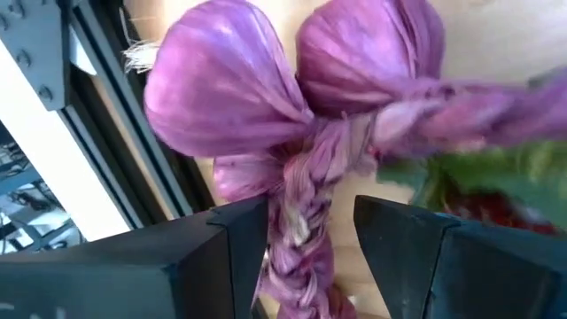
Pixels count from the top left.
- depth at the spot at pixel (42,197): 1377 mm
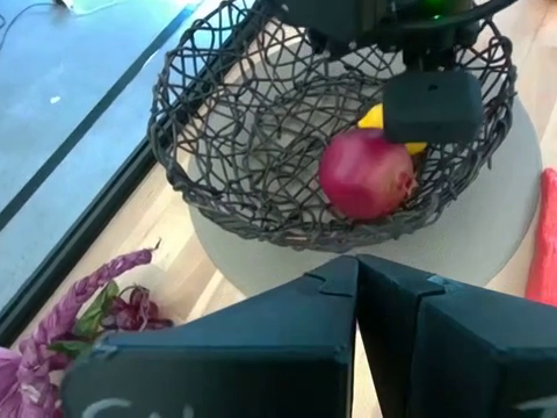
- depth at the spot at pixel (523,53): 422 mm
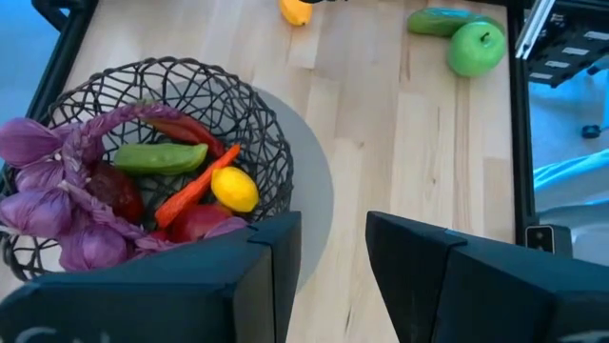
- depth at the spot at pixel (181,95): 422 mm
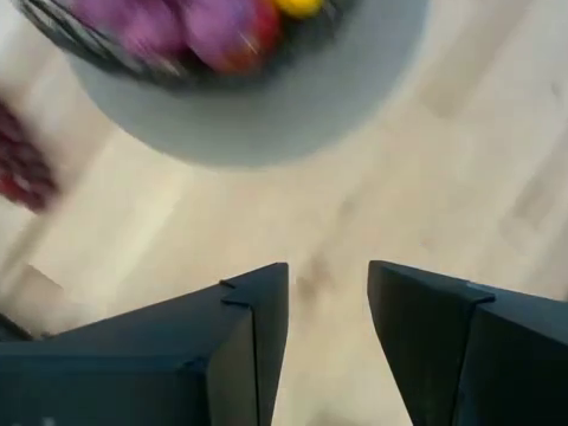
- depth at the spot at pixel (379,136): 369 mm
